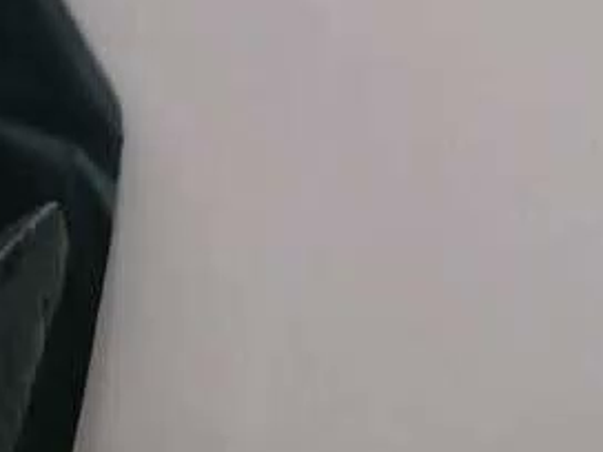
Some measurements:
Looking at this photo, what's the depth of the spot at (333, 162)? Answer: 40.6 cm
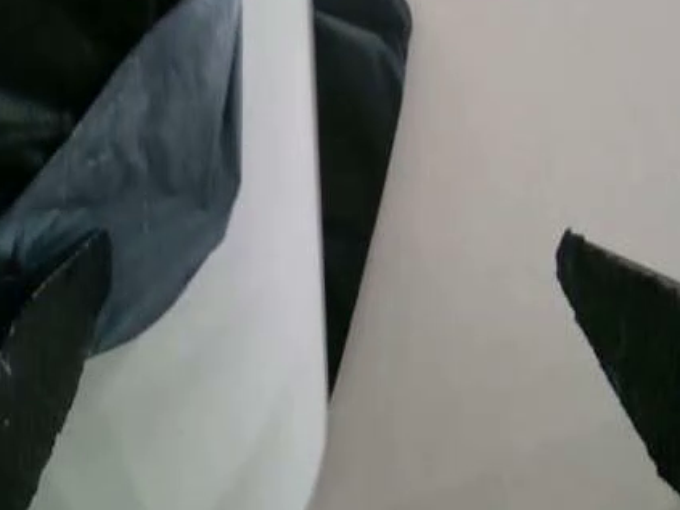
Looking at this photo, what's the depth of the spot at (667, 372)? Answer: 9.5 cm
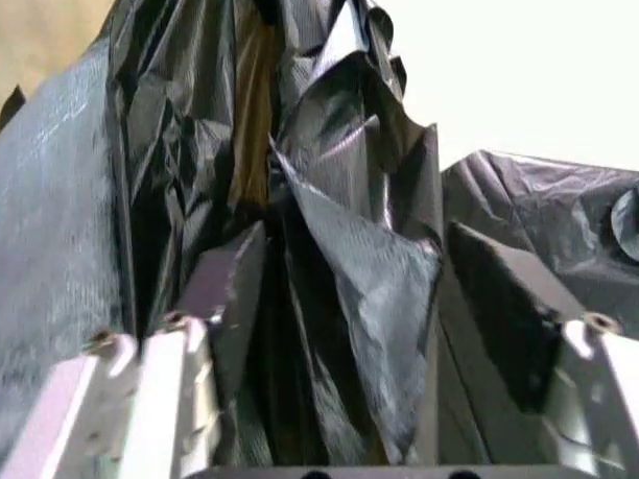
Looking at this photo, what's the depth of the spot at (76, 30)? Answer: 48.0 cm
